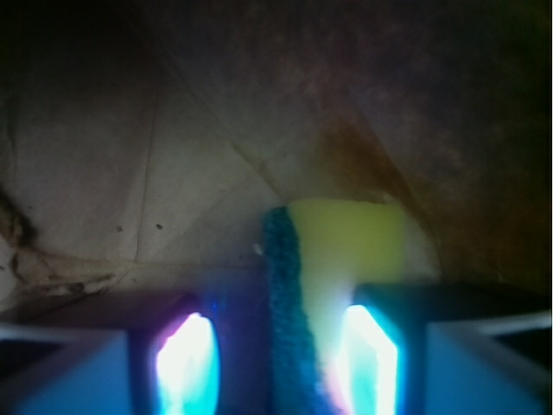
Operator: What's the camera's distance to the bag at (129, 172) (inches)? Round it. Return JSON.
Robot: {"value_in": 3}
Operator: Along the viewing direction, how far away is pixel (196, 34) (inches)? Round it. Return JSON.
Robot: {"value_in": 3}
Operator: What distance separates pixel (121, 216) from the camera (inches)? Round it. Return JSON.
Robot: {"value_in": 3}
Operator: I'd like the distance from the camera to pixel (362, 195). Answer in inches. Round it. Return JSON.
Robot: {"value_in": 3}
